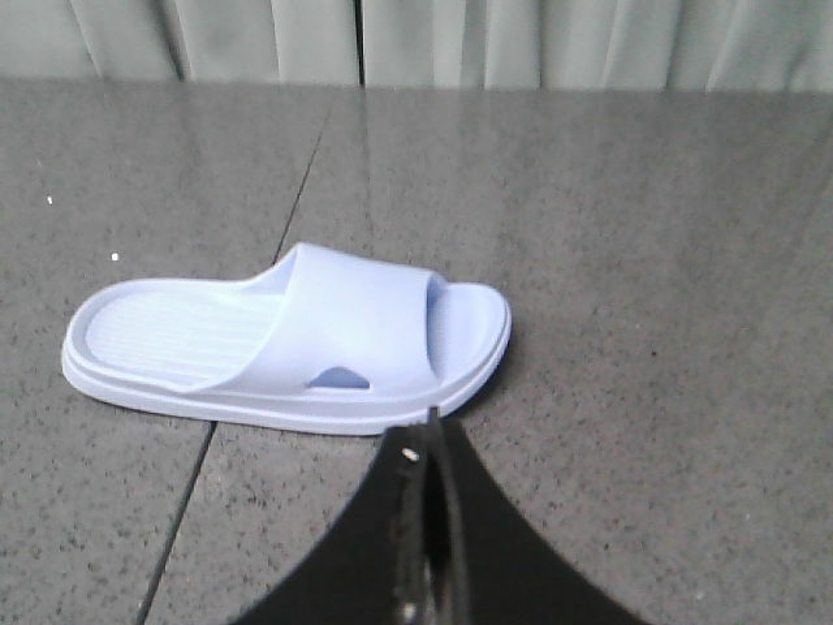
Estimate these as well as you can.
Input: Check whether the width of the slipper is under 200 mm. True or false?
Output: true
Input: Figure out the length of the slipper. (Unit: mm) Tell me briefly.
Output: 230 mm end to end.
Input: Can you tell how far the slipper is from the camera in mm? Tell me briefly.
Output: Depth: 313 mm.
